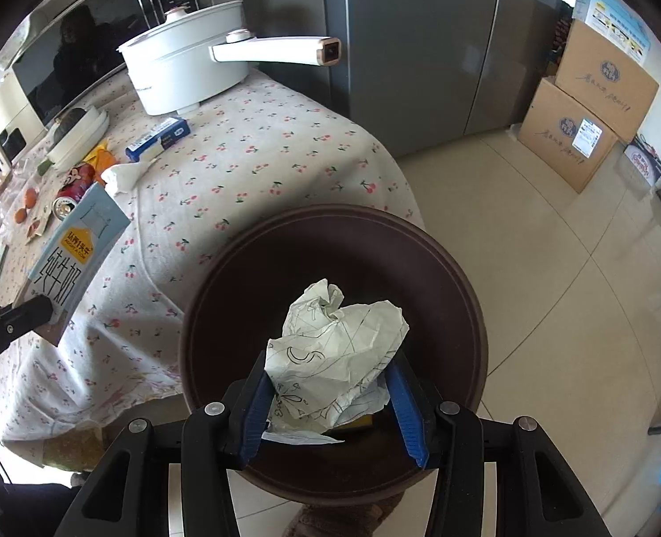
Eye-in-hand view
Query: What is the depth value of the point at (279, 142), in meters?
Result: I'd say 0.278 meters.
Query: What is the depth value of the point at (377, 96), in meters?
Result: I'd say 0.454 meters.
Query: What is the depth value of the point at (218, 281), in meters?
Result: I'd say 0.239 meters.
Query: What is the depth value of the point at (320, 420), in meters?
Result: I'd say 0.103 meters.
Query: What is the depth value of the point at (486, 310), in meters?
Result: I'd say 0.494 meters.
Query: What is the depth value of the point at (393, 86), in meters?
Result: I'd say 0.449 meters.
